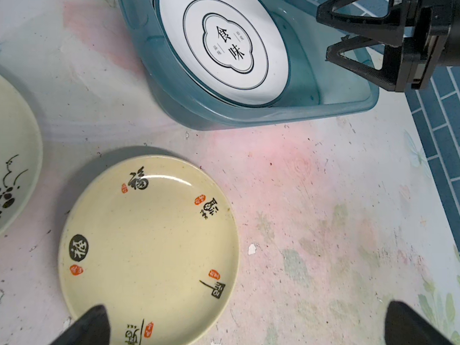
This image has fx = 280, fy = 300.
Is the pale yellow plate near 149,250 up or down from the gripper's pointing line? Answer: down
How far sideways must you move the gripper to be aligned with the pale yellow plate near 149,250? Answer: left by 0.086 m
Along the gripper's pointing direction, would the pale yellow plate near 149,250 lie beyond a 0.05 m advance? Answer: yes
